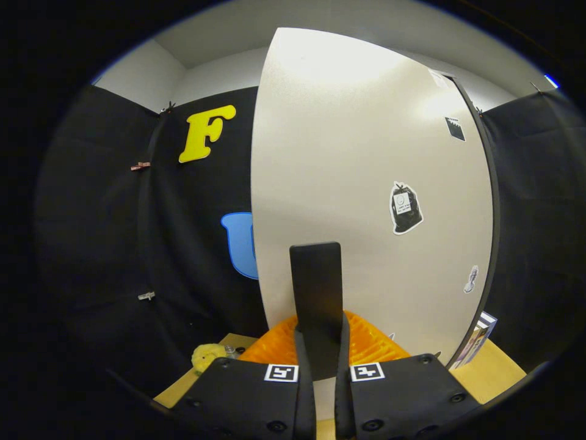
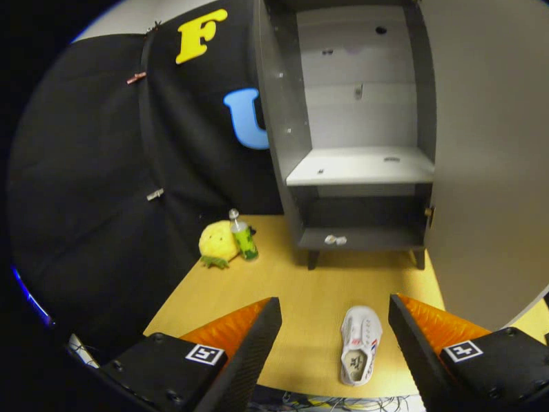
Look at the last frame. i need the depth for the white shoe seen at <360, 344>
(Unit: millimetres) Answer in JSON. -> {"value_mm": 342}
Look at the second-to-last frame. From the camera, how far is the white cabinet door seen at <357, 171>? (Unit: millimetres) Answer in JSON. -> {"value_mm": 155}
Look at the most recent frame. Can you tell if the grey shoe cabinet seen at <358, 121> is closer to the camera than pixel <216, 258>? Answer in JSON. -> {"value": true}
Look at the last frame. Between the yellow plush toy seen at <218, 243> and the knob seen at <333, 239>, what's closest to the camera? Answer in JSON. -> {"value": "knob"}
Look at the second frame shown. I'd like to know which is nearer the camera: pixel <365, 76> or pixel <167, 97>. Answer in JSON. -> {"value": "pixel <365, 76>"}
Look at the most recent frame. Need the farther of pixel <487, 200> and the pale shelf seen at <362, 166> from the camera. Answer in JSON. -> {"value": "pale shelf seen at <362, 166>"}
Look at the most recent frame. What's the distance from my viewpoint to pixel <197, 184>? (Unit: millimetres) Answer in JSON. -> {"value_mm": 1060}
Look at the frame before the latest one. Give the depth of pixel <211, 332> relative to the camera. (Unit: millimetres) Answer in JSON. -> {"value_mm": 743}
